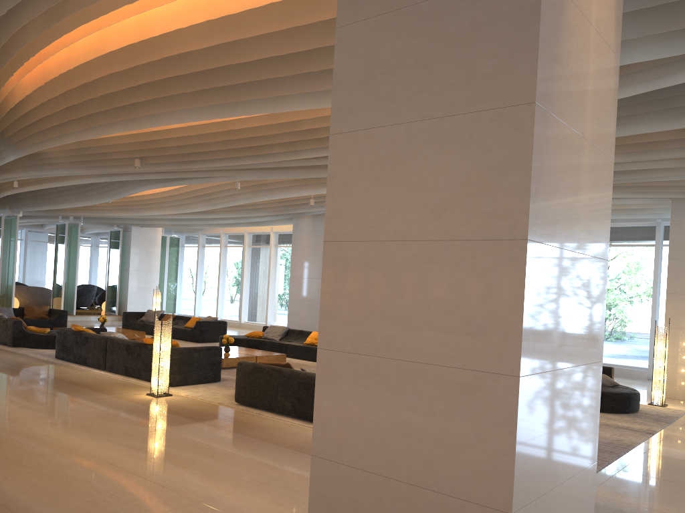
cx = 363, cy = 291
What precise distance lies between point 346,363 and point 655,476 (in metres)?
3.92

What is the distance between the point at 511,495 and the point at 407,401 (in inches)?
26.7

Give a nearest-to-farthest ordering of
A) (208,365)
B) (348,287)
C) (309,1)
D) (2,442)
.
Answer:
(348,287) < (309,1) < (2,442) < (208,365)

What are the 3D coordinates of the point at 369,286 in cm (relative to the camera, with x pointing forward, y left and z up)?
(324, -4, 2)

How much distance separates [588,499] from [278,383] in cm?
443

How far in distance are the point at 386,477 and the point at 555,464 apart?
0.88 metres

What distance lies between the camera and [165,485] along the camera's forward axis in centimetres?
462

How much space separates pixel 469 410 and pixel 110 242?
22.2m

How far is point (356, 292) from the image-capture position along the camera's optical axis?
329 cm

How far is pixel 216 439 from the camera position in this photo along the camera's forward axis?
6041 mm

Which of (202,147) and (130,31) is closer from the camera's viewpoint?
(130,31)

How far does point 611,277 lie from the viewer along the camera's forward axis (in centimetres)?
1384

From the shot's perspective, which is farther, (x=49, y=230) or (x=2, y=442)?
(x=49, y=230)

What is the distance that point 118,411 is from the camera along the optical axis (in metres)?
7.09

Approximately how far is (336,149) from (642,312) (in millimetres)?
11957

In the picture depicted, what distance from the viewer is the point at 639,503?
483 centimetres

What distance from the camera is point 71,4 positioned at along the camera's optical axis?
511 centimetres

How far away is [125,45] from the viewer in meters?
5.93

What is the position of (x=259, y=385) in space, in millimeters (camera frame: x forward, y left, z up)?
(7500, 1304, -1203)

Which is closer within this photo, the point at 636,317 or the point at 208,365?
the point at 208,365

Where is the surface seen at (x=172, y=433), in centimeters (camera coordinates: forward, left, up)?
(618, 199, -149)

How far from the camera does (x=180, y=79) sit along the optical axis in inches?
257

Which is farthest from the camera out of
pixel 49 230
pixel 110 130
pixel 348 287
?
pixel 49 230
